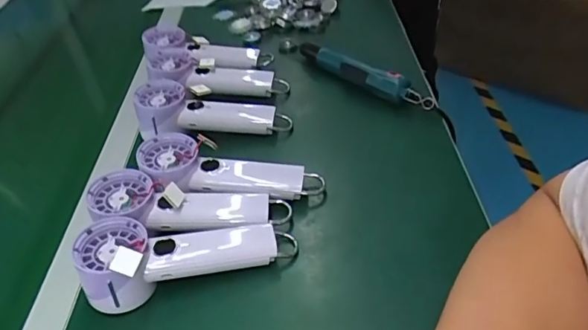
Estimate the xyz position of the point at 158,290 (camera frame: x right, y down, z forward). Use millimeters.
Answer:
(-123, 115, 429)

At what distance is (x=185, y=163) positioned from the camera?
1.632 ft

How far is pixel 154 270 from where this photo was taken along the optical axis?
416 millimetres

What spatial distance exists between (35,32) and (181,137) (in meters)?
1.08

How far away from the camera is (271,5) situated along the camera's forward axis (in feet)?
2.81

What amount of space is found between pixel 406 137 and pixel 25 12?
122.1 cm

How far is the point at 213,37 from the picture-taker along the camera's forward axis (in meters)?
0.86

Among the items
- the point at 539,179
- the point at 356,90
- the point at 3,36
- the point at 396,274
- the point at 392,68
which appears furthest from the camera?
the point at 539,179

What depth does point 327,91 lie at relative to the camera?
66.2cm

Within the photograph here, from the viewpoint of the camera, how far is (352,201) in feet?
1.65

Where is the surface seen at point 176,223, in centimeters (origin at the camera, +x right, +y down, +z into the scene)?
(-11.5, 5.7, 46.2)

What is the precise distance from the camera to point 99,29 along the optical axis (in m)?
1.37

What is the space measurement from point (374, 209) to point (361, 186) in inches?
1.30

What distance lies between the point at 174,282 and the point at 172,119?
226 millimetres

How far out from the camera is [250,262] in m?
0.43

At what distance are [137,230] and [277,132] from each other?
0.774ft

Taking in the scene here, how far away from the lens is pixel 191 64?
65.9cm

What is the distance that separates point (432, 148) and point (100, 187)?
36.2 cm

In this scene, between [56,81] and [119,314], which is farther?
[56,81]

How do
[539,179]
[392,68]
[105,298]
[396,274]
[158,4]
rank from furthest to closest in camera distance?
[539,179] → [392,68] → [158,4] → [396,274] → [105,298]

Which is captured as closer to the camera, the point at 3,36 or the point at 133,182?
the point at 133,182

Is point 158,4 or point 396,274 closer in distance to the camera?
point 396,274

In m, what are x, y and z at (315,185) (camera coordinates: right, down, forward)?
(0.024, 0.023, 0.522)
